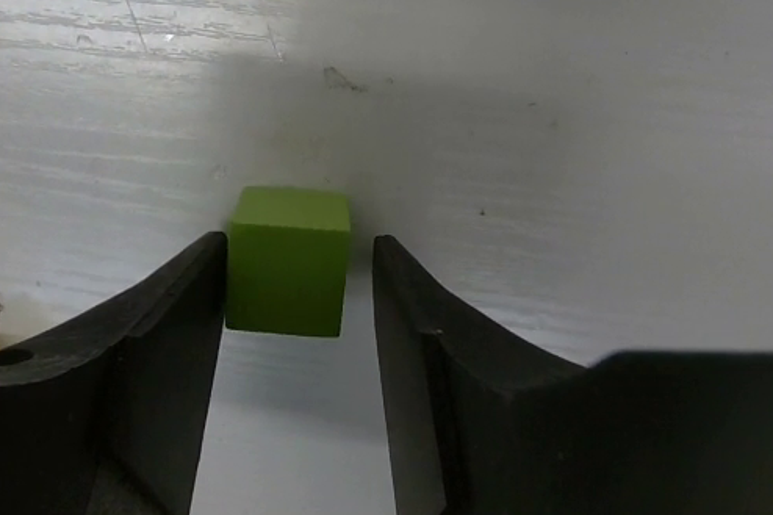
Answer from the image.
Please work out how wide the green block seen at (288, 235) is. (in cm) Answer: The green block seen at (288, 235): about 2.5 centimeters.
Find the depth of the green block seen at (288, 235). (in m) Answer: 0.128 meters, roughly.
